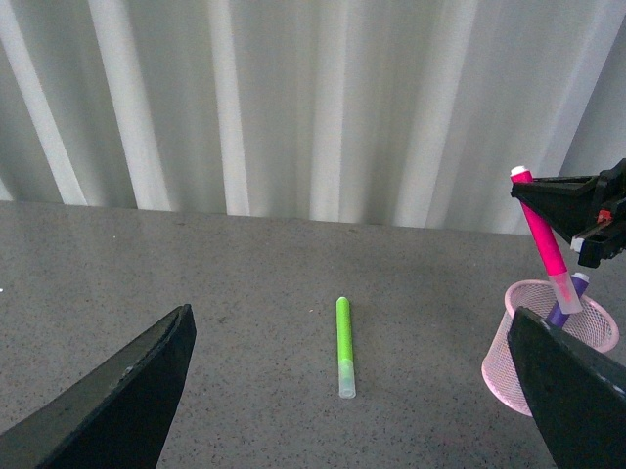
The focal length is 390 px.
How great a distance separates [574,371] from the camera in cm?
7.7

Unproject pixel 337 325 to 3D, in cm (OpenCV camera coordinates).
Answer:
(2.8, 9.8, 45.0)

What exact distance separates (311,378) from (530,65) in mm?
515

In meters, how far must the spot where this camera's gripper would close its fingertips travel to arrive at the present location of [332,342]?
0.346

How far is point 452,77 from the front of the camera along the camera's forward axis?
522 millimetres

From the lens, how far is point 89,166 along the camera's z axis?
654mm

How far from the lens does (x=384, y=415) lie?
14.16 inches

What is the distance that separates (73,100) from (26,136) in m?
0.135

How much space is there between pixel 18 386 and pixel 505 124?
701 mm

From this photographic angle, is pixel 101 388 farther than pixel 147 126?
No

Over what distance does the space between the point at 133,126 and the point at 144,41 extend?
0.123m

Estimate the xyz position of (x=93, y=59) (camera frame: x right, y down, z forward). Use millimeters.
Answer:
(-326, -269, 574)

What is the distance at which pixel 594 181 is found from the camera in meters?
0.273

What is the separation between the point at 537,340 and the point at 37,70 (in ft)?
2.241

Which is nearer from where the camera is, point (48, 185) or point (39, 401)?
point (39, 401)

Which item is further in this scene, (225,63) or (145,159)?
(145,159)

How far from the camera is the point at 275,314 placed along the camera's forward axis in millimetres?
469

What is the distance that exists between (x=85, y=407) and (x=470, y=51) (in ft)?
1.898

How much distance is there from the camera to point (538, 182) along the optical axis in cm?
30.0

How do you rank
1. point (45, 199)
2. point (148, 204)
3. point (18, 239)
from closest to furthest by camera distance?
point (18, 239)
point (148, 204)
point (45, 199)

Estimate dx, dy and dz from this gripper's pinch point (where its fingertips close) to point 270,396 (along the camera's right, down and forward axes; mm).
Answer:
(-50, 128, 271)

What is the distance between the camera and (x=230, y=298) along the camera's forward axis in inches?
19.31

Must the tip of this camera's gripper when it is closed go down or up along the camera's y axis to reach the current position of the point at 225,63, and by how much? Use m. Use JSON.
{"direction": "up", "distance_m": 0.262}

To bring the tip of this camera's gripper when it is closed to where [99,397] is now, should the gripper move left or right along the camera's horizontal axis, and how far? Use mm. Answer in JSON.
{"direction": "left", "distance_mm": 45}

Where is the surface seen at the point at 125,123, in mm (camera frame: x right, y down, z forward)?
(-285, -178, 590)

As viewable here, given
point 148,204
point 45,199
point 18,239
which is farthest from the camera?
point 45,199

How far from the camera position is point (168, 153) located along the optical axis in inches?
24.84
